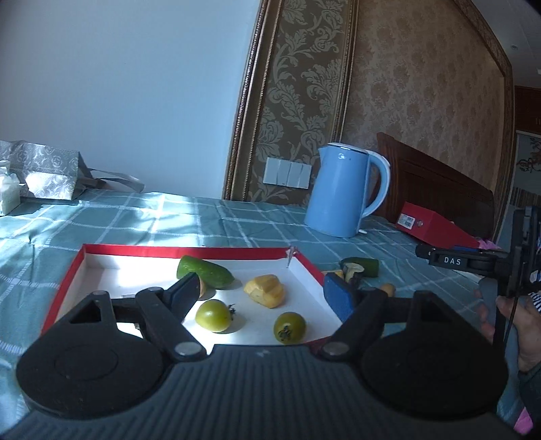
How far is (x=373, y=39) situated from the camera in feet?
2.86

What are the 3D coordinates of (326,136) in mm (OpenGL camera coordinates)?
(240, 290, -891)

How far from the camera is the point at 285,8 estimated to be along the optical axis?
0.68m

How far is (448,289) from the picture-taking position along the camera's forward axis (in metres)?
0.41

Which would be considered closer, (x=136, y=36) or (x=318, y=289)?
(x=318, y=289)

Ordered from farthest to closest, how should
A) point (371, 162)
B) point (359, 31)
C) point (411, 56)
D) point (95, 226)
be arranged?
point (411, 56) > point (359, 31) > point (371, 162) > point (95, 226)

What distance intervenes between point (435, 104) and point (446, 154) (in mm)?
336

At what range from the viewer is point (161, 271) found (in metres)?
0.31

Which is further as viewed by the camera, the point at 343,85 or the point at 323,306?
the point at 343,85

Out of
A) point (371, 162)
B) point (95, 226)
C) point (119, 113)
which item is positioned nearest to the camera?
point (95, 226)

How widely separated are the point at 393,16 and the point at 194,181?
1.28 meters

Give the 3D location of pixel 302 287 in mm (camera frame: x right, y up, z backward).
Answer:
(58, -106, -353)

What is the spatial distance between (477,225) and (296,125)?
1.78 m

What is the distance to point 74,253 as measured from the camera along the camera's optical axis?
0.30 metres

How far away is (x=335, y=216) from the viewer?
620 mm

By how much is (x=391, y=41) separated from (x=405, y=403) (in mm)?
1383

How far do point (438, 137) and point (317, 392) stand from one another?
1.62 m

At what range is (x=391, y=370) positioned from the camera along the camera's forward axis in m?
0.05

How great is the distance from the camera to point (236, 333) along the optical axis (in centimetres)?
24.1

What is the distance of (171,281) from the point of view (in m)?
0.30

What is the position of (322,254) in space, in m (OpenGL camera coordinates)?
(0.122, -0.080, -0.499)

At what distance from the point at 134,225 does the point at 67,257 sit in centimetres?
17.2

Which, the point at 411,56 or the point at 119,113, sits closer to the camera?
the point at 119,113
